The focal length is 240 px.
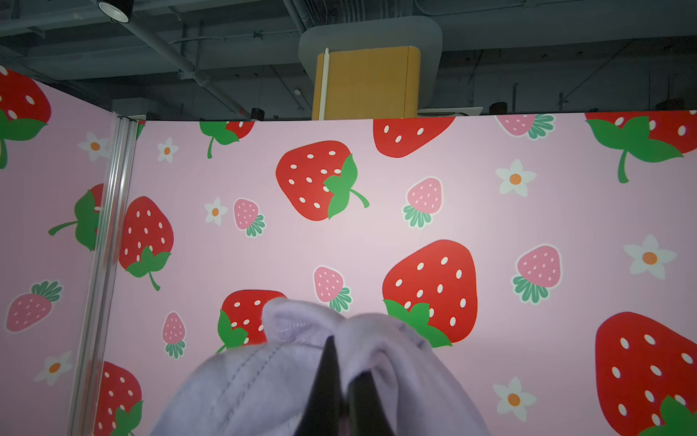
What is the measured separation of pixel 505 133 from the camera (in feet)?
1.485

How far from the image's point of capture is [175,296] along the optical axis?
58.8 cm

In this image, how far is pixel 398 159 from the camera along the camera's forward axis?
1.631ft

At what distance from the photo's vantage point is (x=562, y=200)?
421 millimetres

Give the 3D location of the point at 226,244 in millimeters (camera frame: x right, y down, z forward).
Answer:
(-275, 70, 571)

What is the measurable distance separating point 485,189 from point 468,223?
0.216 feet

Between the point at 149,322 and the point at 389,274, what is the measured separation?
23.37 inches

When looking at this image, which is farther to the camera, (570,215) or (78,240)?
(78,240)

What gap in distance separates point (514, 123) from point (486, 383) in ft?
1.440

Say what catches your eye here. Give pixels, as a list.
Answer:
- fabric [264, 385]

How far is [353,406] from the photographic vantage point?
0.063 metres

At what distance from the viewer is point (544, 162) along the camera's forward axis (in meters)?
0.433

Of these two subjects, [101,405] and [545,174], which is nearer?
[545,174]

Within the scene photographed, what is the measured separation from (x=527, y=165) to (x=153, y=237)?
0.841 m

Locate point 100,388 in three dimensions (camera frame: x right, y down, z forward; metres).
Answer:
(-0.610, 0.411, 0.609)

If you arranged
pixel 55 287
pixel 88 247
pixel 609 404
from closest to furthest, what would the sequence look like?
1. pixel 609 404
2. pixel 55 287
3. pixel 88 247

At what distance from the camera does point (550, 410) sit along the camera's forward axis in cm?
40.0

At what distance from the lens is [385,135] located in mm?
508
